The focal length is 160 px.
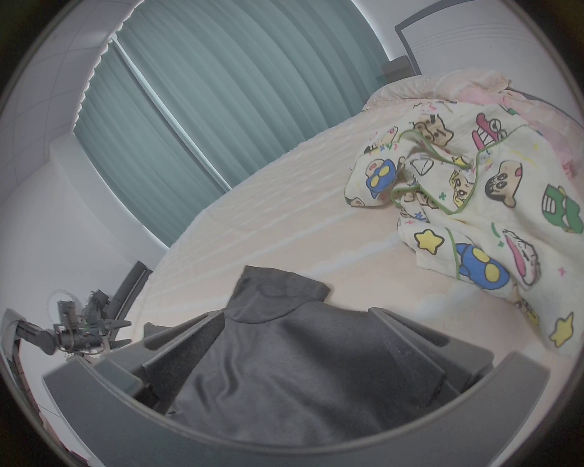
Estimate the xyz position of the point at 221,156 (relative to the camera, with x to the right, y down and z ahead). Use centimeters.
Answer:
(-62.9, -69.6, 126.8)

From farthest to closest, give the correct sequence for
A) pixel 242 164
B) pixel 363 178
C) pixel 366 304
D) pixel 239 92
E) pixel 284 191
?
pixel 242 164
pixel 239 92
pixel 284 191
pixel 363 178
pixel 366 304

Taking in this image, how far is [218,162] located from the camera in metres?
1.299

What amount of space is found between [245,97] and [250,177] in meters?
0.692

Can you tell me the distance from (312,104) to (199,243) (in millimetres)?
1243

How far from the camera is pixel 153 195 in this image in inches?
57.98

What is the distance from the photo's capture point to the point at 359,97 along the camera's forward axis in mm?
951

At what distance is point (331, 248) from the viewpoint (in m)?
0.189

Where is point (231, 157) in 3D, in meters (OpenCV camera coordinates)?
(-0.537, -0.682, 1.272)

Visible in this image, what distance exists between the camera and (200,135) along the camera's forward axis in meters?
1.135

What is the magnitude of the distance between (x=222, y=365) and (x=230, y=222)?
0.442 m

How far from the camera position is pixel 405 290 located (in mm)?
109

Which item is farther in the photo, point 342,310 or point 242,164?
point 242,164

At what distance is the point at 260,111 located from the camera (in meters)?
1.039

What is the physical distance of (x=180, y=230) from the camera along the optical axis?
1846 millimetres

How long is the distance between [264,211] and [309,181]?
13.6 centimetres

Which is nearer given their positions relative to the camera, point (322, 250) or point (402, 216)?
point (402, 216)

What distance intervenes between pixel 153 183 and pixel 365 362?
2.175m

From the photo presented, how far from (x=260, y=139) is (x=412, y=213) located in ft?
4.429

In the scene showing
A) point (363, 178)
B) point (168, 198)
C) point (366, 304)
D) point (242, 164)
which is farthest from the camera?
point (168, 198)

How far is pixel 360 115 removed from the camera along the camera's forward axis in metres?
0.676

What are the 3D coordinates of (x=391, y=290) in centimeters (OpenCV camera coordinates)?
(8.5, 4.8, 11.6)

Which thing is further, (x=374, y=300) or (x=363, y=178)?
(x=363, y=178)
